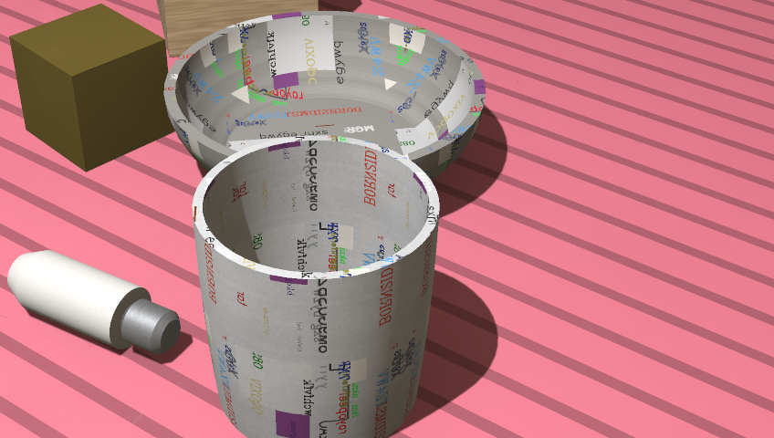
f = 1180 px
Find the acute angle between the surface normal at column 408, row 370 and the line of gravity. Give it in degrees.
86 deg

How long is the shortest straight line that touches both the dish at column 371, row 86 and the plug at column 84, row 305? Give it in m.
0.049 m

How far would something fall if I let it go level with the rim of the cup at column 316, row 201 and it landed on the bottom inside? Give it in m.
0.056 m

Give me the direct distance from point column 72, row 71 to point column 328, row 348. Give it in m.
0.162 m

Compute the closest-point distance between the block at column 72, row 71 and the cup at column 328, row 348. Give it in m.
0.102 m

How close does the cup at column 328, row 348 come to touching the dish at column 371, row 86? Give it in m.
0.027 m

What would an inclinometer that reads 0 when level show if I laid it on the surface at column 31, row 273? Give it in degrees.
35 deg

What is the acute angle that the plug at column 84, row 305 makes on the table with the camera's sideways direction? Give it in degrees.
29 deg

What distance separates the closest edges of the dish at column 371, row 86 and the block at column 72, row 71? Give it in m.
0.005 m

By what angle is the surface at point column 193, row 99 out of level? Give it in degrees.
62 deg

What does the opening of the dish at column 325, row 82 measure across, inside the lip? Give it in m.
0.101 m

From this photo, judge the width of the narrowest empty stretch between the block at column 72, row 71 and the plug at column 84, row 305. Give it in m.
0.062 m

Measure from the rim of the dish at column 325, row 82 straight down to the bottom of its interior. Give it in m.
0.027 m

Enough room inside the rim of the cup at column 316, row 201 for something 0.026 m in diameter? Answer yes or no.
yes

